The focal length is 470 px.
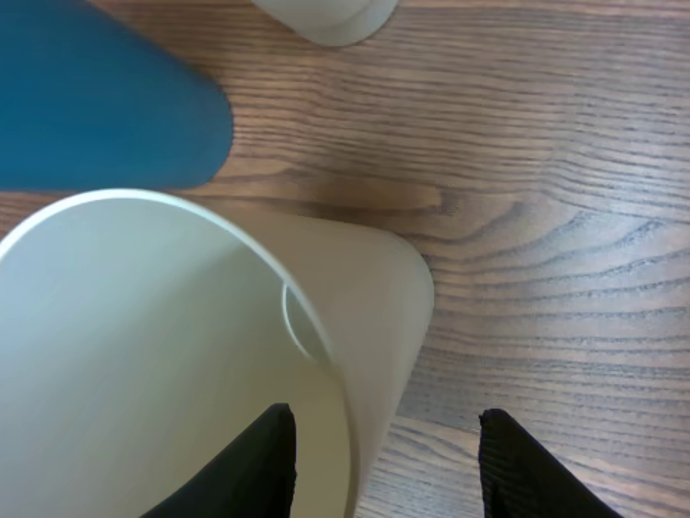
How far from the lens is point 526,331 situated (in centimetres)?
22.4

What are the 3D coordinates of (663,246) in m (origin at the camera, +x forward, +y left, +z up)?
(0.201, -0.147, 0.006)

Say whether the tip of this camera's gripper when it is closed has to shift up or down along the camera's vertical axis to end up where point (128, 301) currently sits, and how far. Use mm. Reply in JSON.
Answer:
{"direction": "up", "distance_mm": 22}

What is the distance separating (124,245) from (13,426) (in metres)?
0.05

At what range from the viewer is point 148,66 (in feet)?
0.66

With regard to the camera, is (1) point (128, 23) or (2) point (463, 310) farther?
(1) point (128, 23)

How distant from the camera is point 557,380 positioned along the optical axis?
221 millimetres

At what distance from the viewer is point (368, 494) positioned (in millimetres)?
258

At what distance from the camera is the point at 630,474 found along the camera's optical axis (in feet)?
0.70

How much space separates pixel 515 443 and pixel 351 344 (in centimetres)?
3.4

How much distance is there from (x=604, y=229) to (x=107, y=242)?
0.20 metres

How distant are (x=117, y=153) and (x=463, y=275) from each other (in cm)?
16.2

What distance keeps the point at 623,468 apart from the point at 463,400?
8.3 cm

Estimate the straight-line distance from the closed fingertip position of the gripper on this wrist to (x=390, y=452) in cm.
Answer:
17.3

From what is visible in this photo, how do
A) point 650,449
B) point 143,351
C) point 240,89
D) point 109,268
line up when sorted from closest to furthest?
point 109,268 < point 143,351 < point 650,449 < point 240,89

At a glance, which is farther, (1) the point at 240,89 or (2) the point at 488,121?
(1) the point at 240,89

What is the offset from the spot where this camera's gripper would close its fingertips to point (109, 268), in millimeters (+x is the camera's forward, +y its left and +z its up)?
(28, 67, 32)

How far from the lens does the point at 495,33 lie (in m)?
0.22

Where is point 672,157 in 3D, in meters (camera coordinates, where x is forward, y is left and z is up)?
(0.197, -0.148, 0.046)

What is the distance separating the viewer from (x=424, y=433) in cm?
24.5

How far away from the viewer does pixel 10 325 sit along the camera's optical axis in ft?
0.35

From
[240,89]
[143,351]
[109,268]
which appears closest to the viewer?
[109,268]

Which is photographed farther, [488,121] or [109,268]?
[488,121]

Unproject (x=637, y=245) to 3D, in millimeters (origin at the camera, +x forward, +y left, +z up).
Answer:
(204, -136, 6)

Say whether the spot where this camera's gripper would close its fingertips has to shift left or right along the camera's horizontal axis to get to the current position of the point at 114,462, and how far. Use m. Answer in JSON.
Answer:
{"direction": "left", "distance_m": 0.069}

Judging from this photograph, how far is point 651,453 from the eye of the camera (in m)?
0.21

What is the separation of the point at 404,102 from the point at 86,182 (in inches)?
5.75
